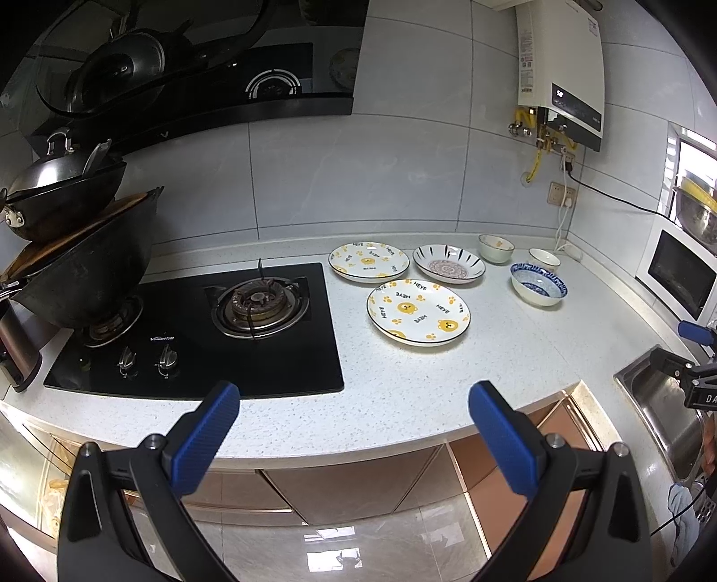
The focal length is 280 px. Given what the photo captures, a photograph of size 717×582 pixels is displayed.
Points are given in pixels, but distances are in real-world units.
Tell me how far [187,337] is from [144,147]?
1.709 feet

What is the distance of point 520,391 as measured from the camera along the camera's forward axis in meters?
0.407

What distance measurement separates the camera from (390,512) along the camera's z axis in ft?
2.563

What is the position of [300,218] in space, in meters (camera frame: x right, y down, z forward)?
(-0.159, -0.238, 0.760)

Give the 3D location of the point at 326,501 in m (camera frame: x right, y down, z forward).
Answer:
(-0.067, 0.470, 0.517)

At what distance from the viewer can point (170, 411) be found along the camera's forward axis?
1.158 feet

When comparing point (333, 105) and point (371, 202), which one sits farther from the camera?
point (371, 202)

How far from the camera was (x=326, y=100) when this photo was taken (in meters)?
0.520

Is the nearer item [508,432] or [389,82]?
[508,432]

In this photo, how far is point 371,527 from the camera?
0.841 meters

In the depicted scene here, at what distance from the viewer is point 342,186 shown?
2.394 feet

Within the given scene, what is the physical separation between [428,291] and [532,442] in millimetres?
597

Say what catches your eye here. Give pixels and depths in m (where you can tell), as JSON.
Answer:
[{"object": "small white bowl", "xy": [544, 258], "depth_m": 0.787}, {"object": "black gas hob", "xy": [196, 331], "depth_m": 0.514}, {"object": "pale green bowl", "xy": [495, 247]}, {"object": "steel sink", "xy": [659, 403]}, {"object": "blue patterned bowl", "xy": [537, 283], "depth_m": 0.711}]

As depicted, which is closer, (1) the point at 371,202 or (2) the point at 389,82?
(2) the point at 389,82

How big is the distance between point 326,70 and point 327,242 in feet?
1.622

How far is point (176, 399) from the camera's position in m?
0.372

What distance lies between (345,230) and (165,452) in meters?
0.791

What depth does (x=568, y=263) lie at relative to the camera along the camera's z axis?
0.882 metres
